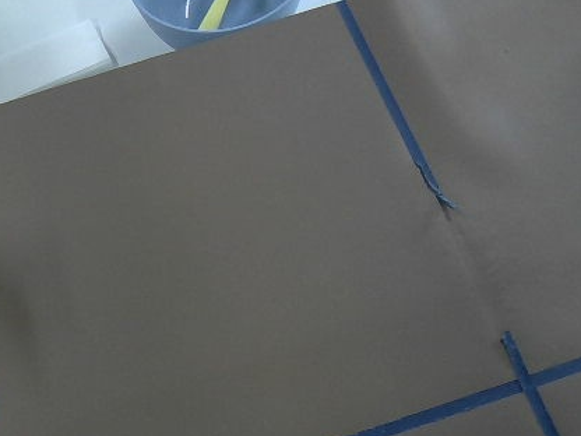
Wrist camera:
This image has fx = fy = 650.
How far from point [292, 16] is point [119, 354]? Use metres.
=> Somewhere around 0.364 metres.
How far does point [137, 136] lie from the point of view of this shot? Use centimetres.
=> It's roughly 59.5 centimetres from the lens.
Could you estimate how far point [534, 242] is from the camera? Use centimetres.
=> I'd say 53.7 centimetres.
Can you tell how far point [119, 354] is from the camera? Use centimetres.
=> It's roughly 50.2 centimetres from the lens.
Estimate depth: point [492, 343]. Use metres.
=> Roughly 0.500 metres.
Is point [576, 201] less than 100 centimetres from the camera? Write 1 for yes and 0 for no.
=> 1
